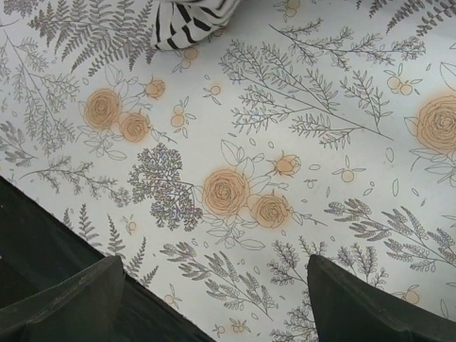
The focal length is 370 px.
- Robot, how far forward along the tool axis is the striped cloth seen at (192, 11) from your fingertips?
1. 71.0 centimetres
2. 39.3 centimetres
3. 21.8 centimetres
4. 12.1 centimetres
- 3. 21.8 centimetres
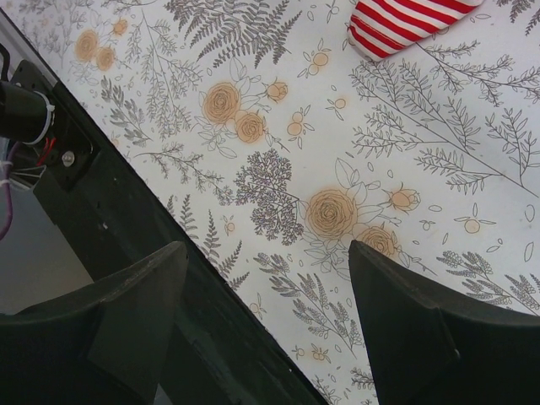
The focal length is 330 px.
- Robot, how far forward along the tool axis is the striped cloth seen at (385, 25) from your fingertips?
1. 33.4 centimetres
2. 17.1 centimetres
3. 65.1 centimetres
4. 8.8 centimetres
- 2. 17.1 centimetres
